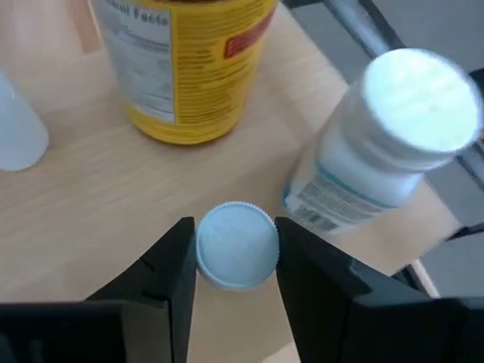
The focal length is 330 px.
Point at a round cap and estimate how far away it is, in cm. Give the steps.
Pixel: (237, 236)
Endpoints: (237, 202), (237, 289)
Size in the image = 289 - 202 = 87 px
True size ~ 2.7 cm
Distance from the camera = focal length * true size / size in the image = 330 * 2.7 / 87 = 10.2 cm
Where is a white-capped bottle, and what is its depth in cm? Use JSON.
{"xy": [407, 119], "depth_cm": 10.0}
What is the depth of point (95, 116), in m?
0.184
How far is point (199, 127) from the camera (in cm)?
15.8
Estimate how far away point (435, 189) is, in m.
0.188
